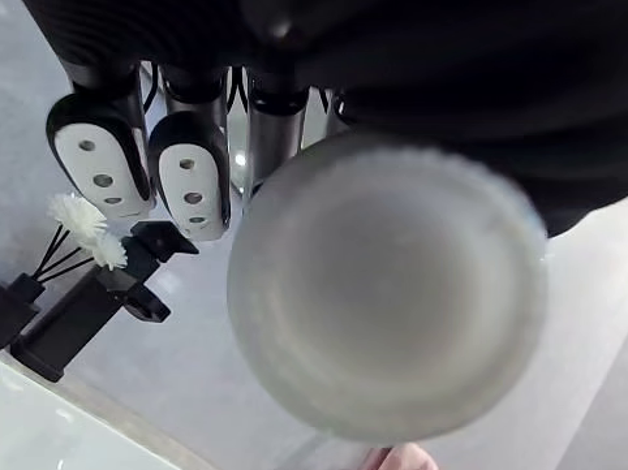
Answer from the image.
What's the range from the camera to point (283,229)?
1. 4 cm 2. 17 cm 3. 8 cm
3
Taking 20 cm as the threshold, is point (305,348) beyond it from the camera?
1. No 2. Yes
1
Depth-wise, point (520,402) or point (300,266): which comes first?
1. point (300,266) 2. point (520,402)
1
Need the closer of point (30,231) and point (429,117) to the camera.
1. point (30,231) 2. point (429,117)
2
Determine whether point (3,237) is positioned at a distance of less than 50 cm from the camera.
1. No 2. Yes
2
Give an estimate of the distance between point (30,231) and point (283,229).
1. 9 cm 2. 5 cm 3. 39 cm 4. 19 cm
3
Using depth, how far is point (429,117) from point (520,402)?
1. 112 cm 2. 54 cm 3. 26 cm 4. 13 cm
1
